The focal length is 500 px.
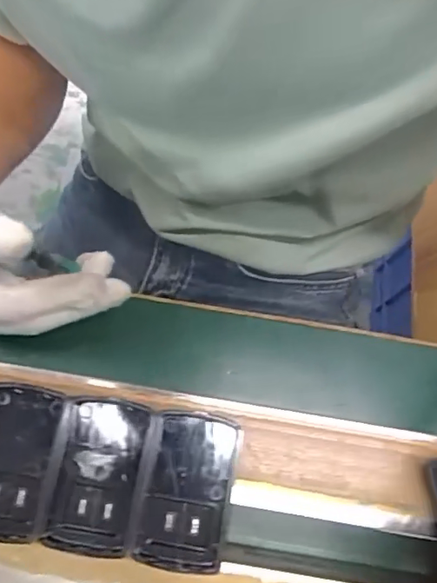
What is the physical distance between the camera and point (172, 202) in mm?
419

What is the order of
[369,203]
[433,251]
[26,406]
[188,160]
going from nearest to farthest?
[26,406] < [188,160] < [369,203] < [433,251]

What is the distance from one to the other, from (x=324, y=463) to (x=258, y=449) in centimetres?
3.3

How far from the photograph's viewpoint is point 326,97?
0.808 feet

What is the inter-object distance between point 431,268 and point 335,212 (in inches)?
7.62

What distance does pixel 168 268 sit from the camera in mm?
491

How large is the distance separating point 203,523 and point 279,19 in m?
0.230

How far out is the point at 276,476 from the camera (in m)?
0.247

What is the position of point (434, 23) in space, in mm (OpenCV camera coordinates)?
(83, -103, 195)

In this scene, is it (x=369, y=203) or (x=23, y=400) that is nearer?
(x=23, y=400)

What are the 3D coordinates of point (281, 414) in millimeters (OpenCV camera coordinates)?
(33, 64, 259)

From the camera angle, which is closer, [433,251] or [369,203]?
[369,203]

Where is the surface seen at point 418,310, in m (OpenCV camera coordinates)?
(0.216, 0.021, 0.542)

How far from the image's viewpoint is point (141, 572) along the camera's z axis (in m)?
0.232

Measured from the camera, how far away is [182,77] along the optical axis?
27.1 centimetres

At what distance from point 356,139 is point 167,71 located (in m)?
0.108

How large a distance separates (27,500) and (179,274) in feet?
0.925

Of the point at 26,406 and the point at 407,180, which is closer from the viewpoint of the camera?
the point at 26,406

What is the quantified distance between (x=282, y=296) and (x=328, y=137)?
226mm

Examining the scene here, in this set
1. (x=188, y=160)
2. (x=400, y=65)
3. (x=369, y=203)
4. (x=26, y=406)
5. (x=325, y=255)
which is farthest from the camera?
(x=325, y=255)

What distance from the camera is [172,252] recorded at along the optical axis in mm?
475

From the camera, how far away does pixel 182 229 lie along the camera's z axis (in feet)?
1.418

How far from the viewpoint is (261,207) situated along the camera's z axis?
0.404 m
